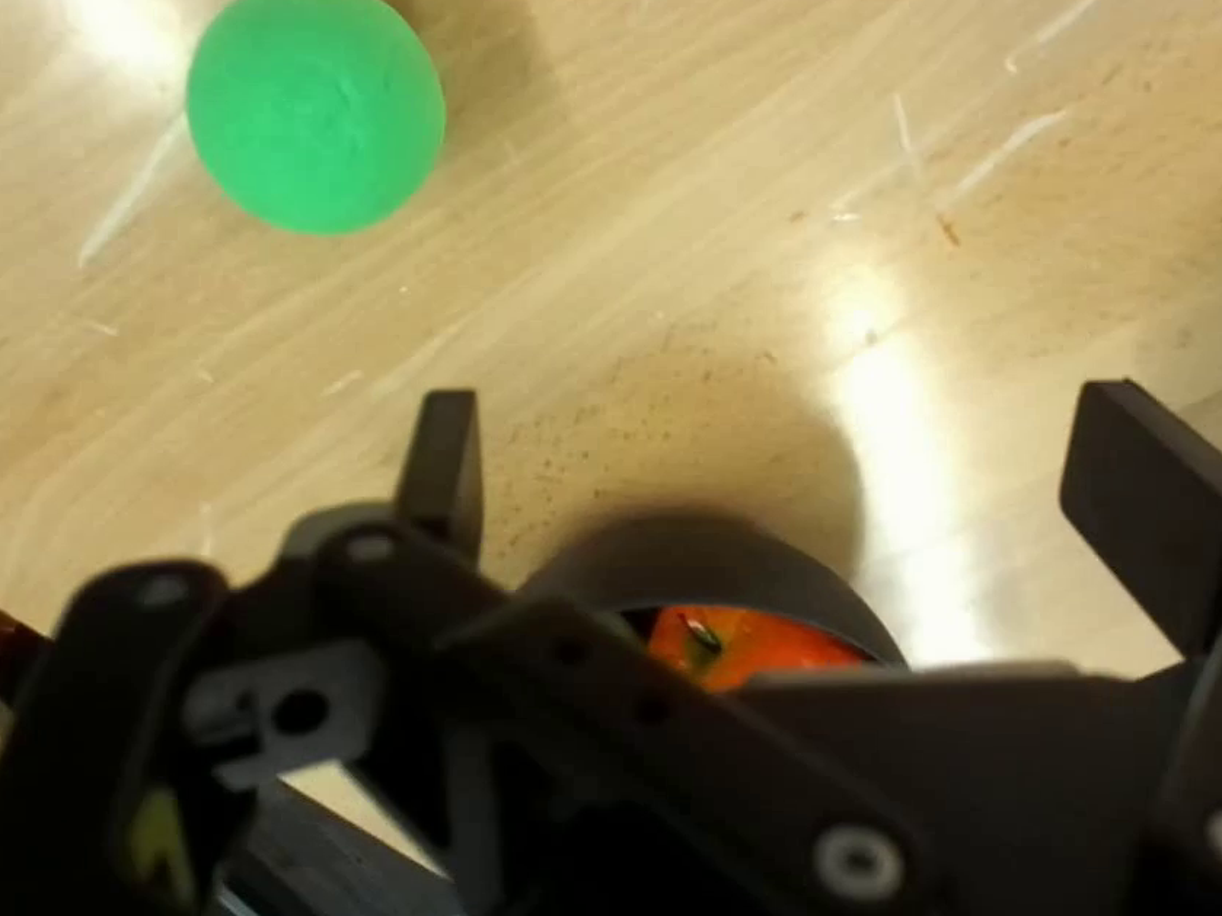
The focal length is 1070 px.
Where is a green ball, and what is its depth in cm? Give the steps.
Position in the image: (312, 80)
Endpoints: (226, 193), (401, 18)
Span in the image = √((401 − 226)² + (193 − 18)²) = 247 px
True span ≈ 5.5 cm
Depth = focal length × true span / span in the image = 1070 × 5.5 / 247 = 23.8 cm
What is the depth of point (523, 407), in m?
0.356
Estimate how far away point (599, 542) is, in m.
0.375
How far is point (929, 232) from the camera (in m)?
0.313
